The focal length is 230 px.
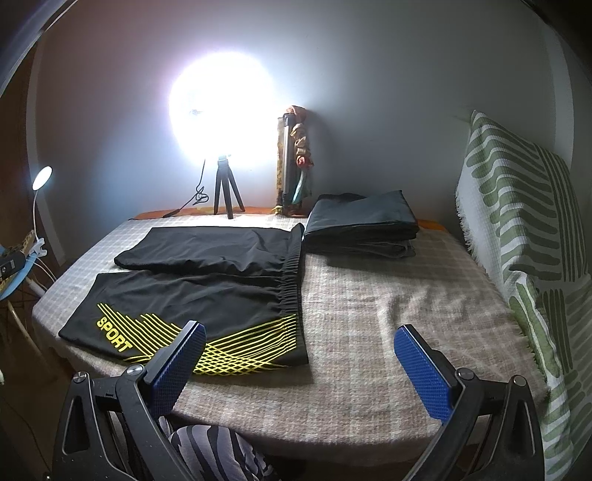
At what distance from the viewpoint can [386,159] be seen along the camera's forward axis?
0.62 m

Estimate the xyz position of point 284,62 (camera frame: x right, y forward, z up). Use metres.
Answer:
(-0.038, 0.488, 0.556)

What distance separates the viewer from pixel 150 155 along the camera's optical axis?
674 millimetres

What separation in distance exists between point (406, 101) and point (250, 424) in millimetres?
810

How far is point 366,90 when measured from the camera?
515 millimetres

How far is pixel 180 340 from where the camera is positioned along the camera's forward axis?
3.46 inches

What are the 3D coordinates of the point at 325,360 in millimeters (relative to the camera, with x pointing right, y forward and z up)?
(38, 284, -142)

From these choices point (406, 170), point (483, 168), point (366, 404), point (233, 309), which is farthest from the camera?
point (406, 170)

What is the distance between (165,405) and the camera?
6.3 centimetres

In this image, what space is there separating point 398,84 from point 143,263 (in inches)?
32.91

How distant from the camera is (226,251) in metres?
0.48

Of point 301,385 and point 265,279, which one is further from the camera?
point 265,279

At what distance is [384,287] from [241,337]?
0.887ft

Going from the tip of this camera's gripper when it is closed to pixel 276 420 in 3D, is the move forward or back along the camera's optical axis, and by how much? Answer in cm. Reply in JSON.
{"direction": "forward", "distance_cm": 8.3}

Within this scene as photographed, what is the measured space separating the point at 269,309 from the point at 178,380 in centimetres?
27.9

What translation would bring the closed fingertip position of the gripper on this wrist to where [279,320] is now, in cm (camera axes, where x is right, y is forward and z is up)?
(-2.8, 20.1, -6.2)

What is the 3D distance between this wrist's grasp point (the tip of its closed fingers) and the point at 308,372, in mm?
181

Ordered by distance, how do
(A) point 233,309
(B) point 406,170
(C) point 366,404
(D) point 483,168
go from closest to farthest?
(C) point 366,404, (A) point 233,309, (D) point 483,168, (B) point 406,170

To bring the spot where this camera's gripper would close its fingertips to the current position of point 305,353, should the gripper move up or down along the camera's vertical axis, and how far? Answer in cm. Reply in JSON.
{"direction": "down", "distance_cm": 8.8}

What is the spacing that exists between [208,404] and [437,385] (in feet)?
0.86

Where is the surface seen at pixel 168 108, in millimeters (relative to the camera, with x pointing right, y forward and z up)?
(-446, 573, 503)

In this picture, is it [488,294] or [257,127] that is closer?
[488,294]

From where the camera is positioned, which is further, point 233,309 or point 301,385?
point 233,309

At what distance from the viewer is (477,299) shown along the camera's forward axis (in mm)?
365

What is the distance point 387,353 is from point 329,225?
272 mm

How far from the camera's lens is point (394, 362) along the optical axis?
0.27 meters

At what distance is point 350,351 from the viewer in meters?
0.29
